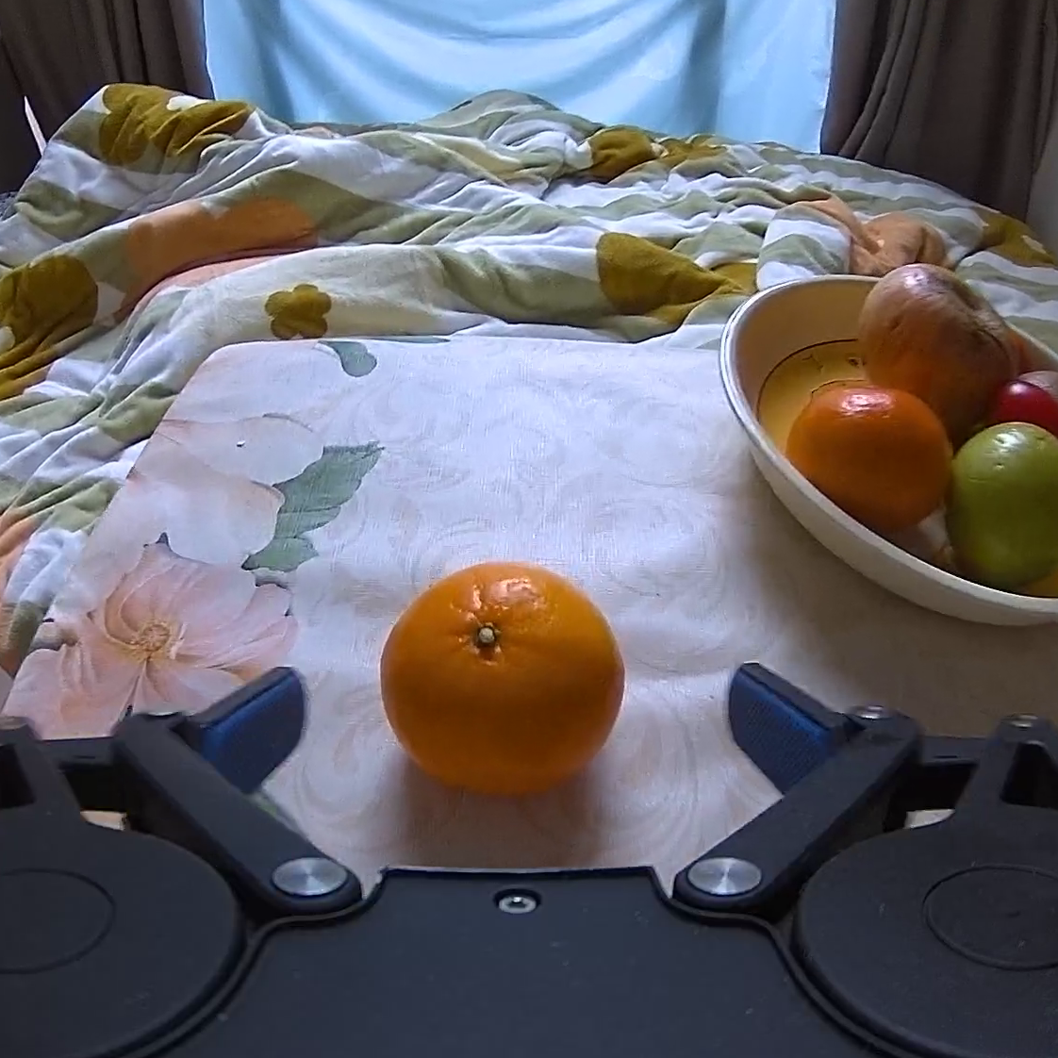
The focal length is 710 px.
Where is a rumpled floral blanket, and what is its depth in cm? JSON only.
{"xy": [234, 233], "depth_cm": 70.5}
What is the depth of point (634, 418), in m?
0.267
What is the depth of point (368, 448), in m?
0.258
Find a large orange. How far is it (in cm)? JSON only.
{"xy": [504, 679], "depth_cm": 14.4}
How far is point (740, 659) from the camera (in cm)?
19.1
